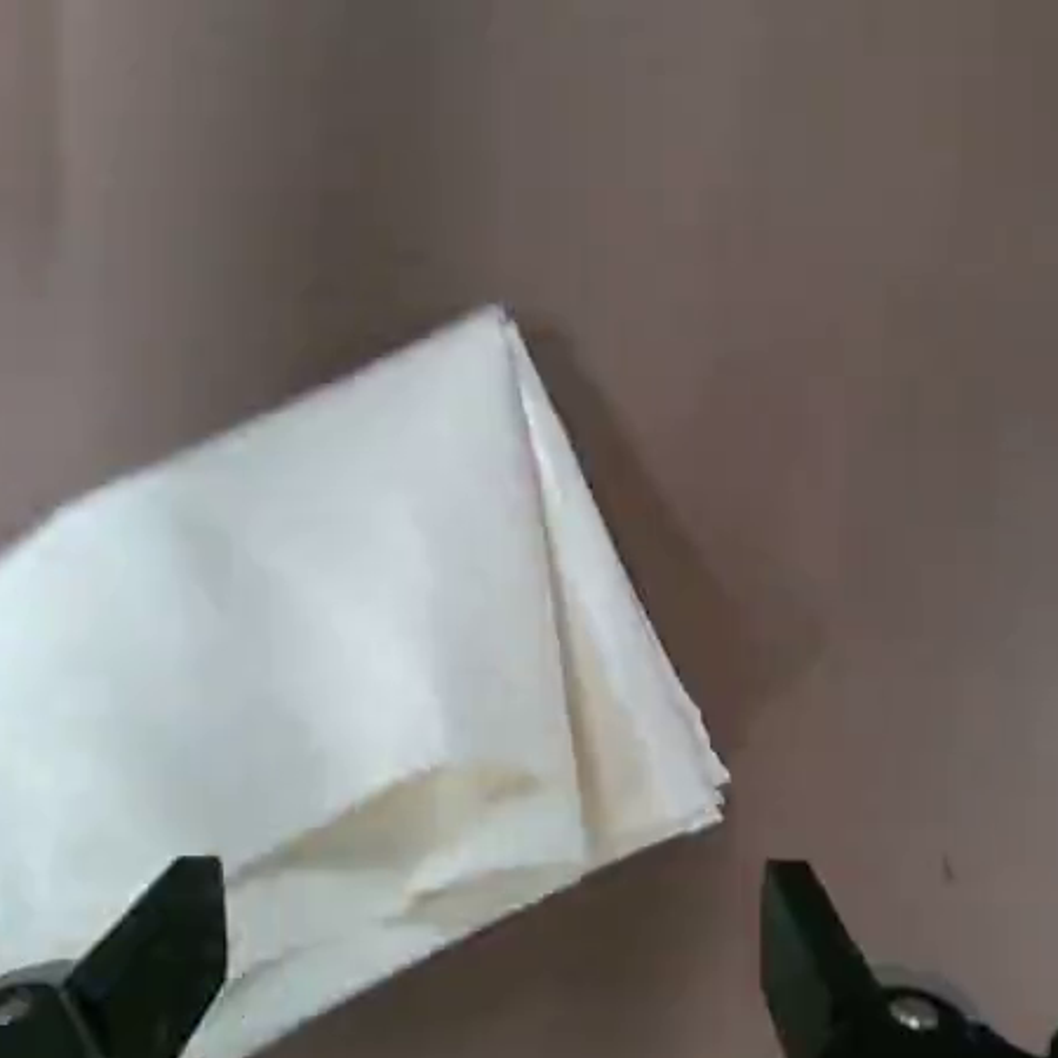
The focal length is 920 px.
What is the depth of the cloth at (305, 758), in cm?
31.7
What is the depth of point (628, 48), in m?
0.294
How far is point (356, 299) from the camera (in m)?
0.316
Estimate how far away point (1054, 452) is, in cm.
30.0
